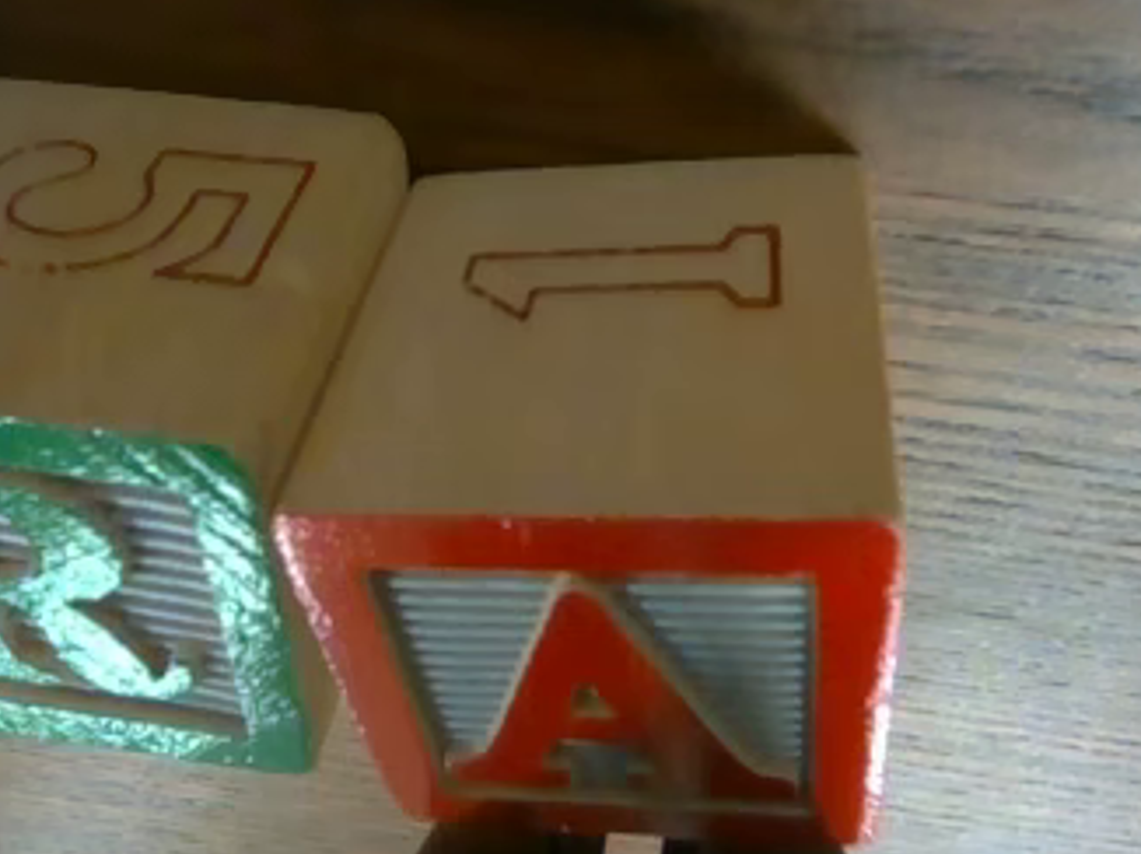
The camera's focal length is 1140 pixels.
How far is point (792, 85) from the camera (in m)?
0.07
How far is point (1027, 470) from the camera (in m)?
0.09
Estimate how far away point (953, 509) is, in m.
0.09
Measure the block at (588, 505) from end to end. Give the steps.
Real size ≈ 4.1 cm
Edge pixels: (588, 169), (588, 831)
Size in the image = 831 − 169 = 662 px
